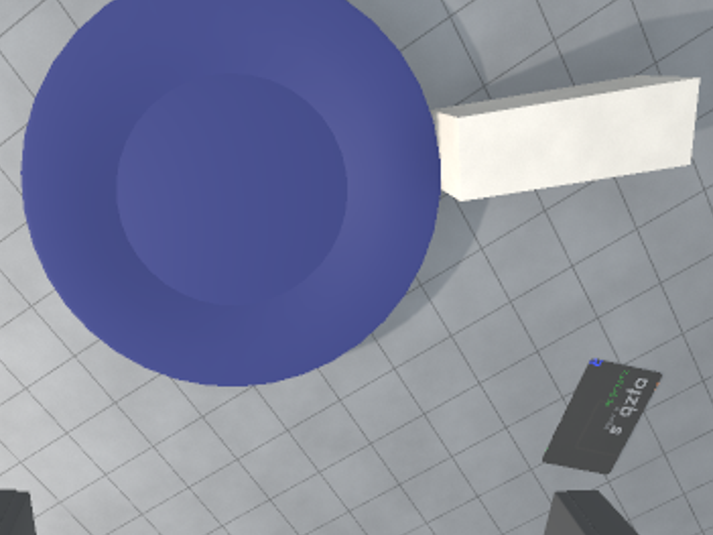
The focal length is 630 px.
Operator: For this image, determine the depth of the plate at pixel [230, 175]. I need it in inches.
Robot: 14.5
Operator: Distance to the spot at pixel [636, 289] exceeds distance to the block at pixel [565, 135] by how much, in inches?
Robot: 3.8
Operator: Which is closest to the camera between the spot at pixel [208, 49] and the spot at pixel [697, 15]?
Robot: spot at pixel [208, 49]
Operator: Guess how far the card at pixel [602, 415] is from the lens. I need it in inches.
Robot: 18.6
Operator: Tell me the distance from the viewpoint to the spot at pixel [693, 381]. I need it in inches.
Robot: 18.7
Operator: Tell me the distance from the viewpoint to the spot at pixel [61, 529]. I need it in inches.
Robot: 16.8
